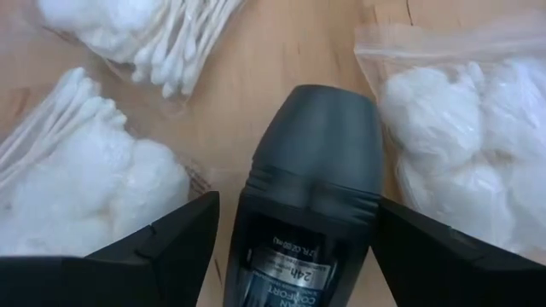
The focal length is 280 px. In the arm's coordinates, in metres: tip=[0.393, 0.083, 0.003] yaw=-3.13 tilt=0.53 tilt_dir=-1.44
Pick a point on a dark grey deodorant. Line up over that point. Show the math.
Dark grey deodorant: at (309, 178)
Where the gripper would land: (297, 202)
Offset right in the picture: about 0.003 m
Offset up in the picture: about 0.007 m
Picture right, in the arm's axes = (cos(yaw), sin(yaw)) = (cos(-3.13), sin(-3.13)) = (-1.000, -0.012)
Picture up, in the arm's axes = (-sin(yaw), cos(yaw)) = (0.012, -1.000)
Move = offset right * picture right + offset up * picture up = 0.003 * (-1.000, -0.012) + 0.007 * (0.012, -1.000) = (-0.003, -0.007) m
Target = tip + move = (0.393, 0.083) + (-0.003, -0.007) = (0.390, 0.076) m
Length of the move = sqrt((-0.003)^2 + (-0.007)^2) = 0.008 m
Already lined up (within 0.02 m)? 0.008 < 0.02, so yes
